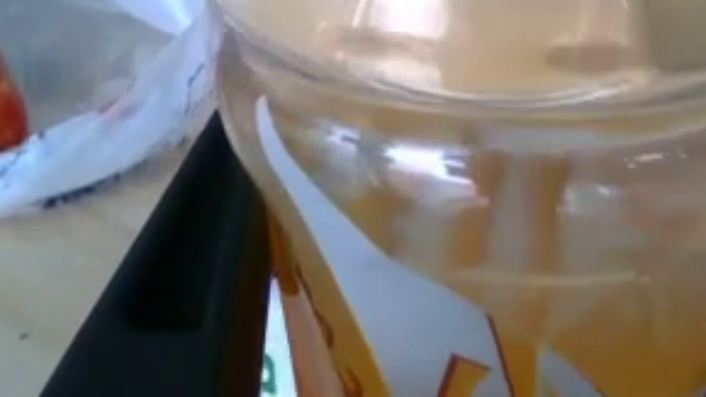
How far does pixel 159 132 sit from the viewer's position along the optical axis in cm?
51.1

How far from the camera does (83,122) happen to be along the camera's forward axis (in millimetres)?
482

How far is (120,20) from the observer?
26.08 inches

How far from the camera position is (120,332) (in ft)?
0.266

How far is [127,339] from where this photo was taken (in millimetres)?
80

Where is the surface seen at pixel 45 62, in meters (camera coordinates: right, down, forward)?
(-0.255, -0.114, 0.662)

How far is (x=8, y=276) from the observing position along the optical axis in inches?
17.41

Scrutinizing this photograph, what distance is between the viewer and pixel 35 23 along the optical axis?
25.52 inches

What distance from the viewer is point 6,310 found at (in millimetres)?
415

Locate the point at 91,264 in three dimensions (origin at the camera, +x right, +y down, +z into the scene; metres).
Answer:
(-0.141, 0.035, 0.442)

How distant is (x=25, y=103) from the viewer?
0.639 metres

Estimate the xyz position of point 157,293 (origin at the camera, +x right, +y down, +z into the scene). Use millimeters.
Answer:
(-21, 10, 88)
